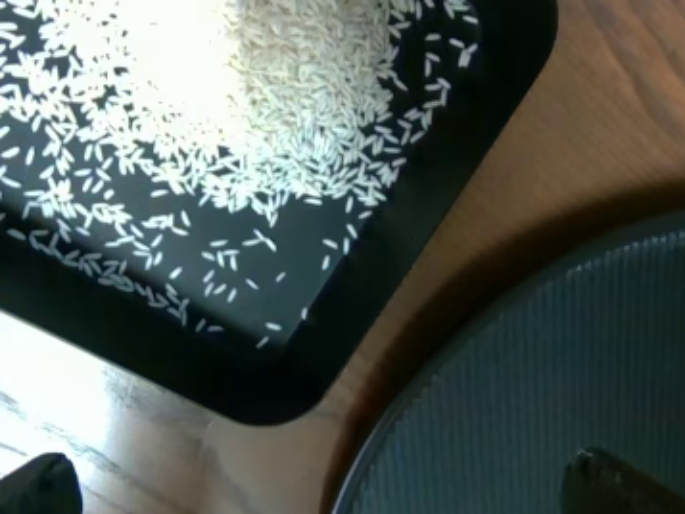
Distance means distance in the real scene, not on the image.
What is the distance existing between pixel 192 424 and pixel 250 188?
4.15 inches

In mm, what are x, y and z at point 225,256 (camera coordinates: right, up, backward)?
(-47, 0, -246)

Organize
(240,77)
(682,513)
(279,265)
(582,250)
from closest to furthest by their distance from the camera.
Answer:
1. (682,513)
2. (240,77)
3. (279,265)
4. (582,250)

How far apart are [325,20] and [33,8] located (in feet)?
0.334

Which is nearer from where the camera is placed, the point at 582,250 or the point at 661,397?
the point at 582,250

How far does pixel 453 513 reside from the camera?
299 millimetres

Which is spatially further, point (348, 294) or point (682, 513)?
point (348, 294)

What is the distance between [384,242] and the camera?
0.246m

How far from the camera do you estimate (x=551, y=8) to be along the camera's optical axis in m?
0.204

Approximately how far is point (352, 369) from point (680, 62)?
7.52 inches

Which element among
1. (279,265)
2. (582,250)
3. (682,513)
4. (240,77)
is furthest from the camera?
(582,250)

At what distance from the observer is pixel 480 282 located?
0.904 ft

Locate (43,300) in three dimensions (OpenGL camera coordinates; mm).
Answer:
(-108, -16, -221)

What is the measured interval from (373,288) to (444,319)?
5.3 cm

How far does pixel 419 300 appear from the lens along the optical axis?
27.2 cm

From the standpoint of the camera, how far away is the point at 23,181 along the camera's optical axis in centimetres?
22.4

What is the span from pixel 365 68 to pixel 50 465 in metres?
0.189

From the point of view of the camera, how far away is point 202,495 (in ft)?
0.902

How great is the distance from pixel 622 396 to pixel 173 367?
8.27 inches

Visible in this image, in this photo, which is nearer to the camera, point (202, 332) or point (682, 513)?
point (682, 513)

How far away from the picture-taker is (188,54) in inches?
8.82

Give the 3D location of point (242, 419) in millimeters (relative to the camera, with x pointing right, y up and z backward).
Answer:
(-36, -58, -223)

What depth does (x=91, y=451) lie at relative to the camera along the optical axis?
25.9cm
